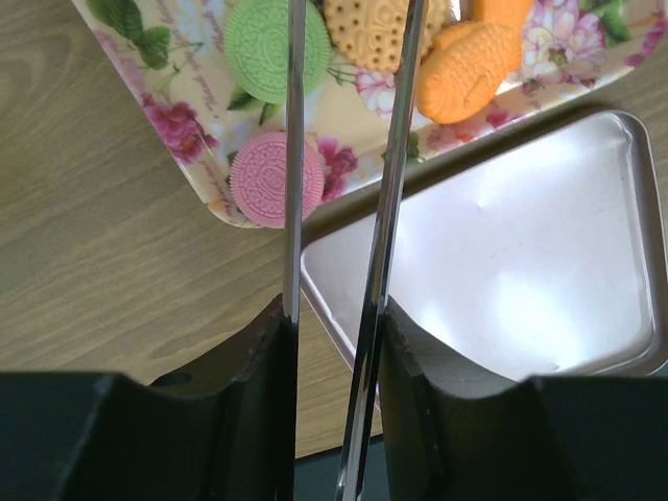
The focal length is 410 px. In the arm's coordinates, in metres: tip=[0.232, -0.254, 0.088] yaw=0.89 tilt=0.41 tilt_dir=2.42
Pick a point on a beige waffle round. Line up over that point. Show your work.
Beige waffle round: pixel (360, 31)
Going straight down, the gripper lands at: (331, 221)
Error right in the picture ≈ 0.014 m
Error up in the picture ≈ 0.090 m
Picture right, in the arm's axes = (cos(yaw), sin(yaw)) = (cos(0.89), sin(0.89)) = (0.629, 0.777)
Picture up, in the arm's axes = (-sin(yaw), cos(yaw)) = (-0.777, 0.629)
Move = error right · picture right + error up · picture up = 0.014 · (0.629, 0.777) + 0.090 · (-0.777, 0.629) = (-0.061, 0.067) m
Target = tip + move = (0.232, -0.254) + (-0.061, 0.067) = (0.171, -0.187) m
Length of the move = √((-0.061)² + 0.067²) = 0.091 m
Lined up before moving (within 0.02 m)? 0.091 ≥ 0.02, so no
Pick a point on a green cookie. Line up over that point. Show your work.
Green cookie: pixel (261, 47)
Going straight down, the gripper lands at: (331, 221)
Error right in the picture ≈ -0.027 m
Error up in the picture ≈ 0.084 m
Picture right, in the arm's axes = (cos(yaw), sin(yaw)) = (cos(0.89), sin(0.89)) = (0.629, 0.777)
Picture up, in the arm's axes = (-sin(yaw), cos(yaw)) = (-0.777, 0.629)
Move = error right · picture right + error up · picture up = -0.027 · (0.629, 0.777) + 0.084 · (-0.777, 0.629) = (-0.082, 0.032) m
Target = tip + move = (0.232, -0.254) + (-0.082, 0.032) = (0.150, -0.222) m
Length of the move = √((-0.082)² + 0.032²) = 0.088 m
Lined up before moving (within 0.02 m)? 0.088 ≥ 0.02, so no
